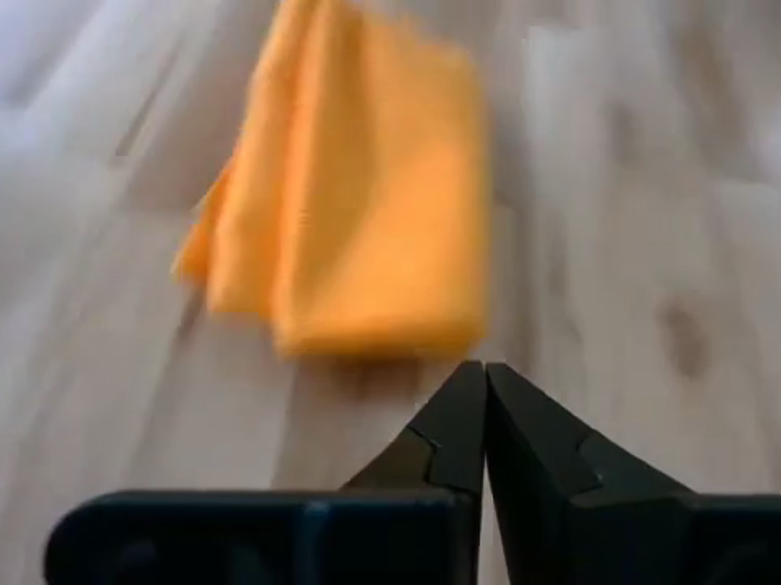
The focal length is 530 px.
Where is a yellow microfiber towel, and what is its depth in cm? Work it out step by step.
Location: (337, 242)
Opposite edges: (236, 144), (486, 246)
Size in the image = √((486 - 236)² + (246 - 144)²) = 270 px
Actual size ≈ 9.9 cm
Distance from the camera = focal length · actual size / size in the image = 530 · 9.9 / 270 = 19.4 cm
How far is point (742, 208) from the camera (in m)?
0.259
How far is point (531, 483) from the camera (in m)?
0.070
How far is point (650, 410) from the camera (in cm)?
19.7
